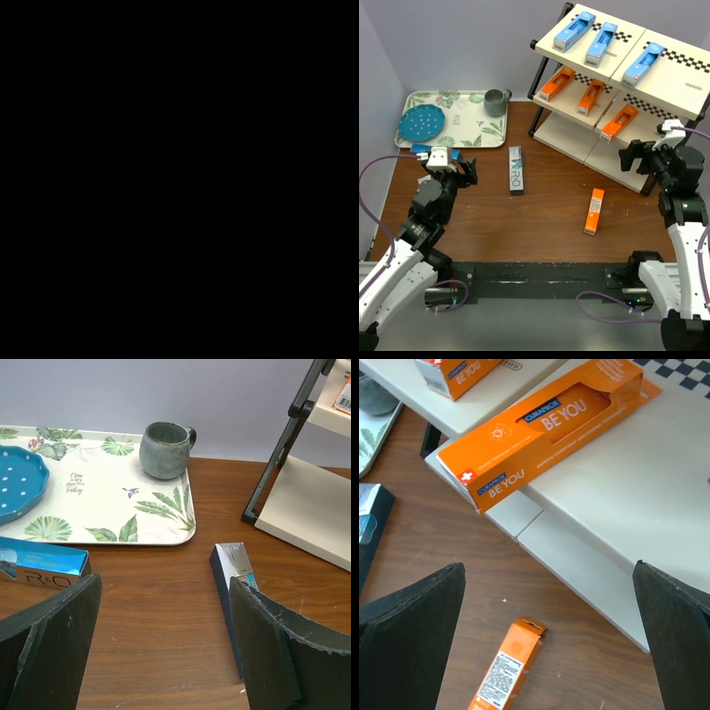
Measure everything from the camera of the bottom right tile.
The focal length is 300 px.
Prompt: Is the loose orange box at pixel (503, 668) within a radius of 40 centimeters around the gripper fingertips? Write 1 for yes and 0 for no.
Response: 1

